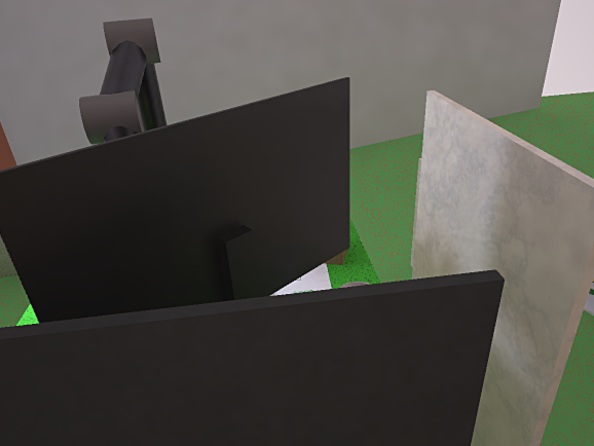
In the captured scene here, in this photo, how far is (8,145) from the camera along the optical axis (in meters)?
2.463

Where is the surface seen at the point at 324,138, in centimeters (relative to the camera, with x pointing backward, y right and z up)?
(-82.8, 5.1, 15.9)

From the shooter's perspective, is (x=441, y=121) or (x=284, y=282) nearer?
(x=284, y=282)

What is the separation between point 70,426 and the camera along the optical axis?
54.9cm

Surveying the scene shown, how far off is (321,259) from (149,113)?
49.1cm

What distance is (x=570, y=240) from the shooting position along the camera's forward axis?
701 millimetres

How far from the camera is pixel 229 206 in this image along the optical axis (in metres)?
0.726

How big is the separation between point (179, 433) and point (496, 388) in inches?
29.15

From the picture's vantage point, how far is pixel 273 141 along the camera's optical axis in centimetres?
74.5

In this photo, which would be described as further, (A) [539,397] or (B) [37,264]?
(A) [539,397]

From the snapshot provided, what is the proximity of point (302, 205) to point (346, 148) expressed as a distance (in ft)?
0.490

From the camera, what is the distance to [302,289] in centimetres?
104.6

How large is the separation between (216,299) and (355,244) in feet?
1.749

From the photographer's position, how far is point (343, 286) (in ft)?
2.900

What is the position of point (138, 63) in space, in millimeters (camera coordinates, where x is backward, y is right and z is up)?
(-850, -308, 310)

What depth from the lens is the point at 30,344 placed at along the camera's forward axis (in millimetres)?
481

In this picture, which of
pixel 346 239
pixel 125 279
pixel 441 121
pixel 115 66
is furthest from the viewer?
pixel 441 121
